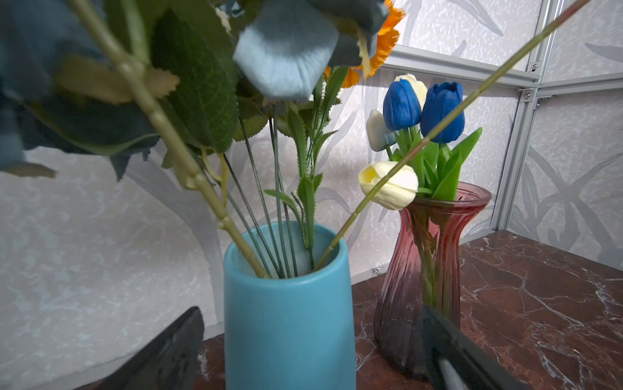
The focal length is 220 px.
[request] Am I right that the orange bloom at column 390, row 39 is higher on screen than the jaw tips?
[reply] yes
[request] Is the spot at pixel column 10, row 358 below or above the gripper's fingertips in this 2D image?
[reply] below
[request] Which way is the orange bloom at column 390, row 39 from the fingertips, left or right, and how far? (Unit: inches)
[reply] 2.2 inches right
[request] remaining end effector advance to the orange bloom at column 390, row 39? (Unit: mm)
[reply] 120 millimetres
